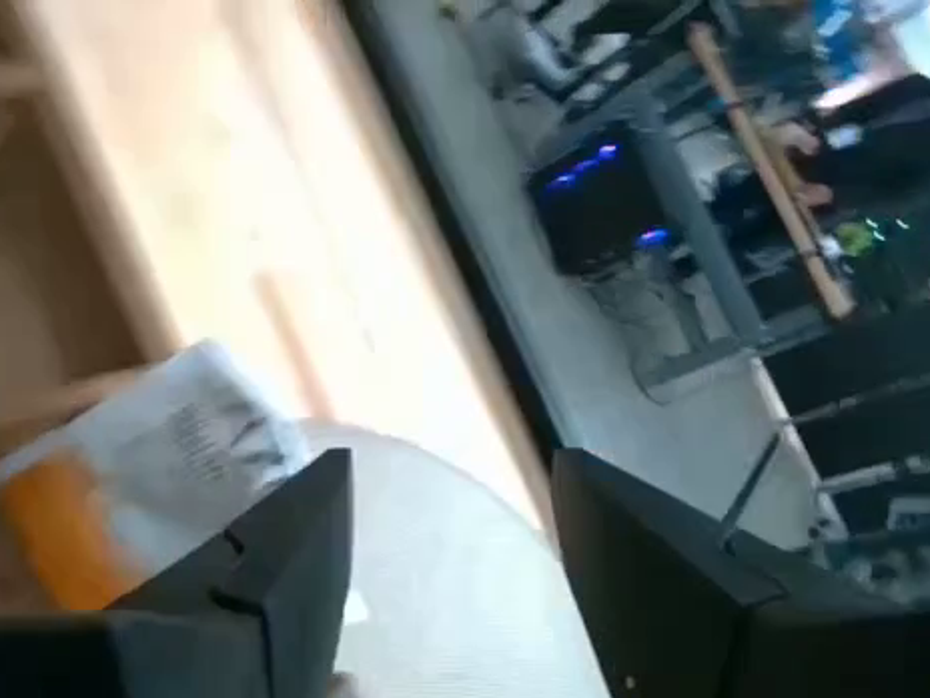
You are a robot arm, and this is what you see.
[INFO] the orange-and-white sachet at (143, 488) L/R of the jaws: Left
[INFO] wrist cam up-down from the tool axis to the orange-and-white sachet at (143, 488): 0.5 inches down
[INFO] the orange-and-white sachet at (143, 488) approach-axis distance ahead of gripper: 0.7 inches
